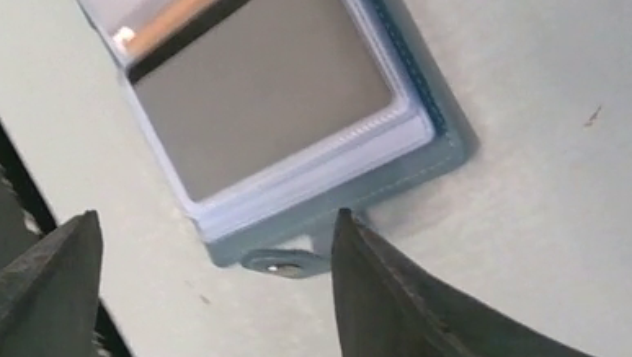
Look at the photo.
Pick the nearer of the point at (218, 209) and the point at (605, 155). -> The point at (605, 155).
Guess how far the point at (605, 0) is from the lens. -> 7.1 in.
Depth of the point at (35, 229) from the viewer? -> 12.1 in.
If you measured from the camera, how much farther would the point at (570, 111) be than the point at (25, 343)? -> 4.1 in.
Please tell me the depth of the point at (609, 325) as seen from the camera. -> 8.0 in.
